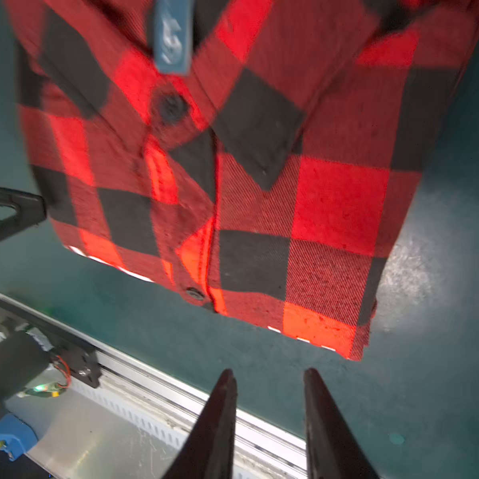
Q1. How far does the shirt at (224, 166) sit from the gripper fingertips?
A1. about 85 mm

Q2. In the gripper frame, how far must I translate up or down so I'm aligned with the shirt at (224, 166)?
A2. 57 mm up

